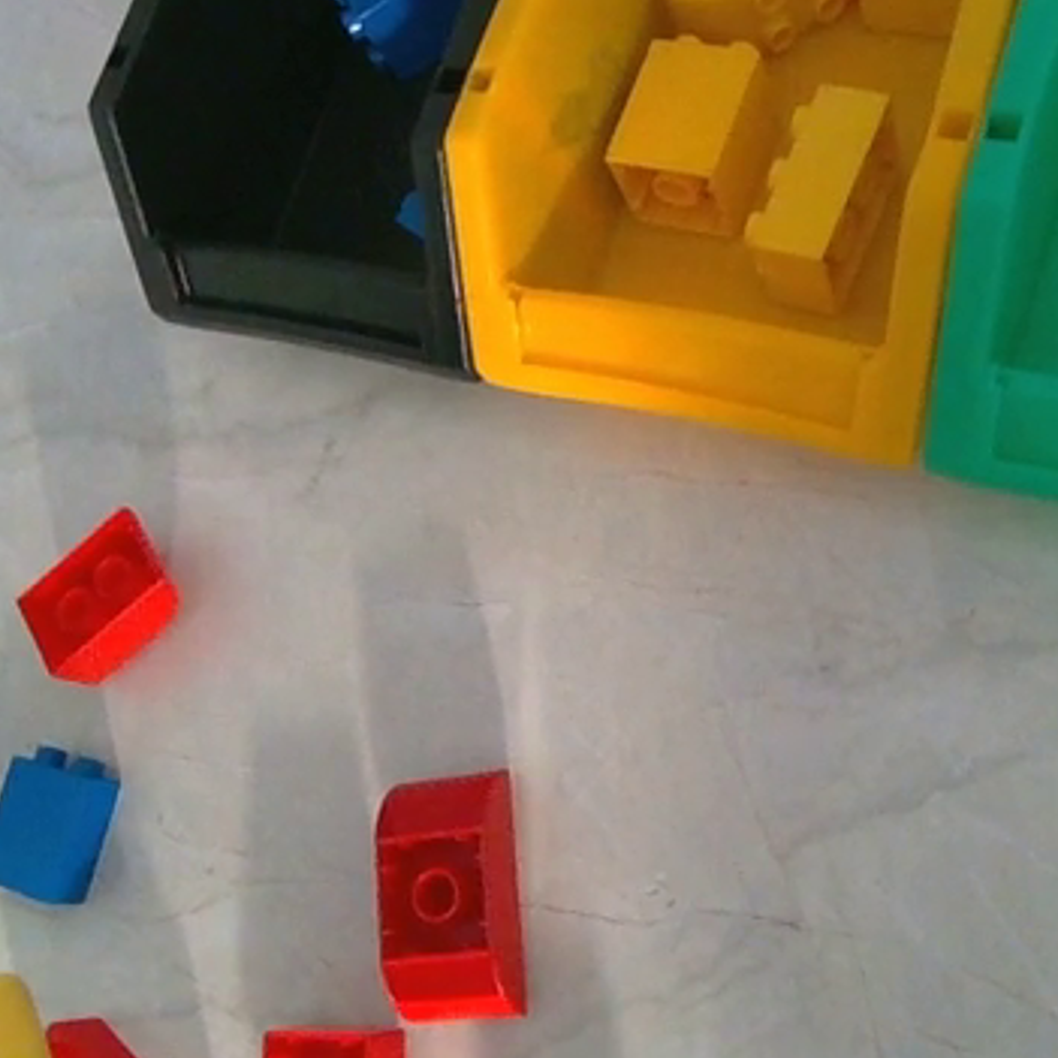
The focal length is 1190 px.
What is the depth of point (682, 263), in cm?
34.1
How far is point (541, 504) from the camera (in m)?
0.341
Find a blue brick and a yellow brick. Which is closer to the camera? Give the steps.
Blue brick: pixel (46, 833), depth ~ 35.4 cm
Yellow brick: pixel (830, 191), depth ~ 29.5 cm
Depths: 29.5 < 35.4
Closer to the camera: yellow brick
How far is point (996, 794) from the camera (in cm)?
28.1
